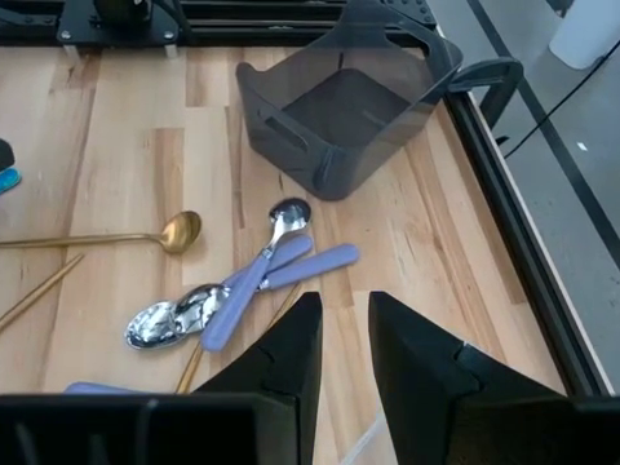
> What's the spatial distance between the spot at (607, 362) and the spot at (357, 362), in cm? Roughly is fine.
About 123 centimeters
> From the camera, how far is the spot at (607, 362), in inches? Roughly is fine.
About 47 inches
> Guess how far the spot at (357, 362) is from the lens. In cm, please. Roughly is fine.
About 32 centimeters
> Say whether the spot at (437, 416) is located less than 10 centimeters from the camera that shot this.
Yes
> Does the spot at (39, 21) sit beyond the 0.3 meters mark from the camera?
Yes
